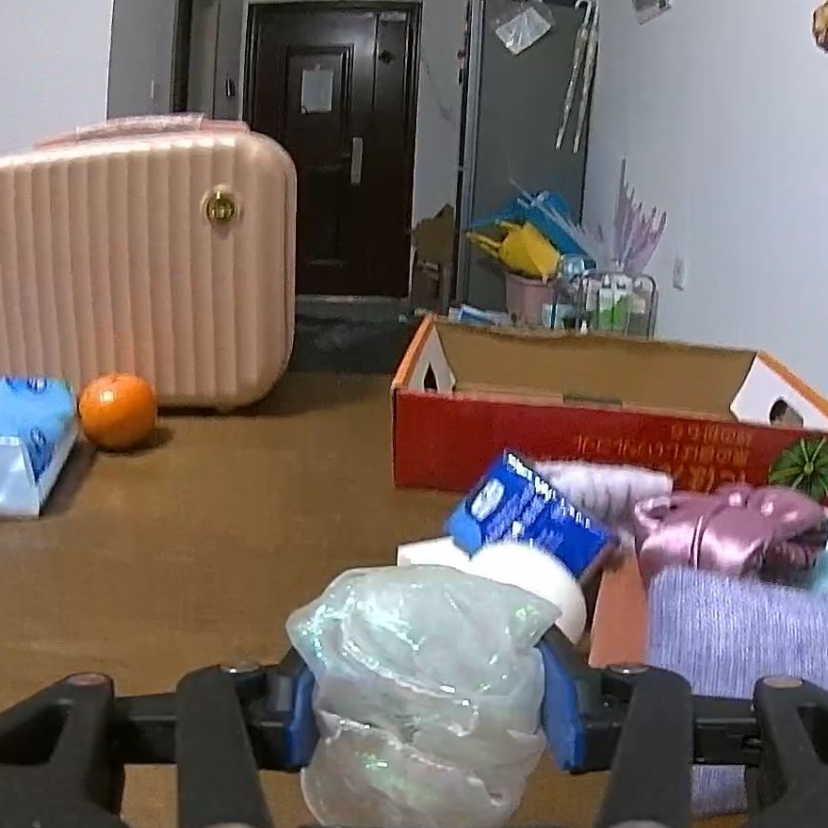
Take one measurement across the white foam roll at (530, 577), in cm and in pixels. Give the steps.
True span ≈ 5.3 cm
Edges: (484, 546), (586, 615)
Span in the image = sqrt((586 - 484)^2 + (615 - 546)^2) = 123 px
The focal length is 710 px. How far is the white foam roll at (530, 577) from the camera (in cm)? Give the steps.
Distance = focal length * true span / span in the image = 710 * 5.3 / 123 = 30.6 cm
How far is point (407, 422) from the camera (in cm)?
46.1
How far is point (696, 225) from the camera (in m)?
1.817
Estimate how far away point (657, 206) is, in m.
2.115
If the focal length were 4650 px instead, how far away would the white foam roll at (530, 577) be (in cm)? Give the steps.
Distance = focal length * true span / span in the image = 4650 * 5.3 / 123 = 200.4 cm
